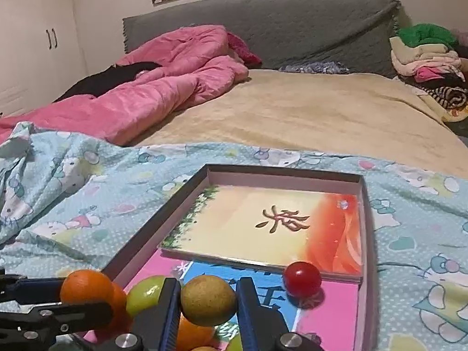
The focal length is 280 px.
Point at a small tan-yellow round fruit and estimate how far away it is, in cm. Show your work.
Location: (206, 297)
Opposite edges: (208, 275), (208, 326)
Apparent size = 326 - 275 = 51 px
Real size ~ 2.1 cm
Depth = focal length * real size / apparent size = 280 * 2.1 / 51 = 11.5 cm
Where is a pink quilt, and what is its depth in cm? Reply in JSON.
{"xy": [144, 101], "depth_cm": 72.2}
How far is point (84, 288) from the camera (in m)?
0.17
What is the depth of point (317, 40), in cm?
152.4
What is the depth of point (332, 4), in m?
1.37
